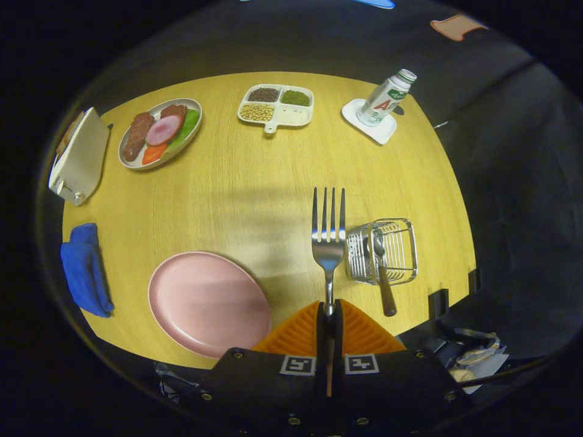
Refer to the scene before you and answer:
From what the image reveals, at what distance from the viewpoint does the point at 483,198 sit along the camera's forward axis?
514mm

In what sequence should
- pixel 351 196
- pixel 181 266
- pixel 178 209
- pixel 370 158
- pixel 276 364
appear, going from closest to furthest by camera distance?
pixel 276 364 → pixel 181 266 → pixel 178 209 → pixel 351 196 → pixel 370 158

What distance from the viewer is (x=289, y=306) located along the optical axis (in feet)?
0.967

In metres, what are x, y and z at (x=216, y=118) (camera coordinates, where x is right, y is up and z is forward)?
(-0.178, 0.249, 0.368)

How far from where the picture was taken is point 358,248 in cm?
30.0

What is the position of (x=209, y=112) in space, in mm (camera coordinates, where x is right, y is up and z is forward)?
(-205, 276, 370)

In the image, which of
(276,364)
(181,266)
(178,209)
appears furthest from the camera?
(178,209)

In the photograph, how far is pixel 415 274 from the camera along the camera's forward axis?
0.230 meters

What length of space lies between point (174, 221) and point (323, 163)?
29.9cm

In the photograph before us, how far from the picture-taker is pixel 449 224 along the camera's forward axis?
39.4cm

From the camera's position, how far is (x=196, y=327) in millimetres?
255

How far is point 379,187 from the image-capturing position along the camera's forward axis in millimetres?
378

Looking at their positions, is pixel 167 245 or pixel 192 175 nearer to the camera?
pixel 167 245

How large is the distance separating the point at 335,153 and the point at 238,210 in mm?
229

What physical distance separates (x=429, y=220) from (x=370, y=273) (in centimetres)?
24.9

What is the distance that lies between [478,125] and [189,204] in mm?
955

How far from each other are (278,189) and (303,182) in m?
0.048

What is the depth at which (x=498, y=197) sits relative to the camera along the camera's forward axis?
0.441m

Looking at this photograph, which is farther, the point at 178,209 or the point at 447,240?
the point at 447,240

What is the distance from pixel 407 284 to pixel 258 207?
0.338m

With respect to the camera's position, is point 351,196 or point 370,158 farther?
point 370,158

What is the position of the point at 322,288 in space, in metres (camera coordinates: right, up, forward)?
(0.047, -0.134, 0.310)

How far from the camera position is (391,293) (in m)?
0.181
